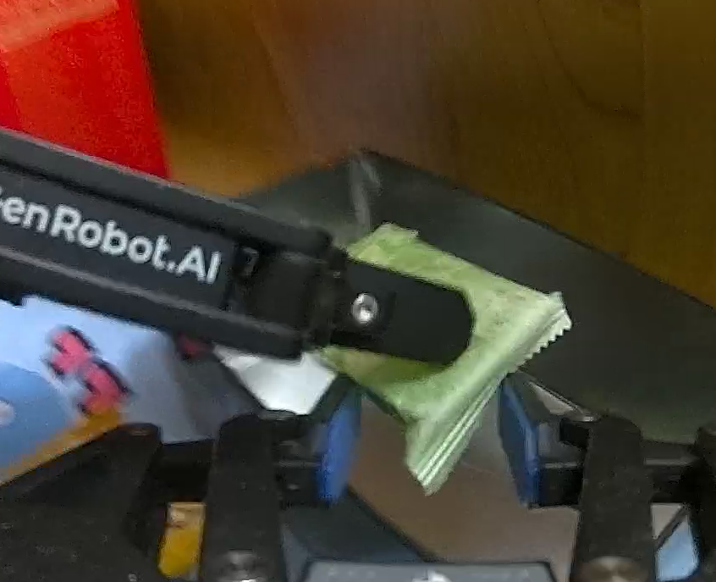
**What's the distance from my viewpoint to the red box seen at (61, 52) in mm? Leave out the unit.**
283

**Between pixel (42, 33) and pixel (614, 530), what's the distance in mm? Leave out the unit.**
319

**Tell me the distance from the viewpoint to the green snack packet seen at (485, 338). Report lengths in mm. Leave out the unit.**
137

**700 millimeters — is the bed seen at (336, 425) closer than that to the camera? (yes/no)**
no bed in view

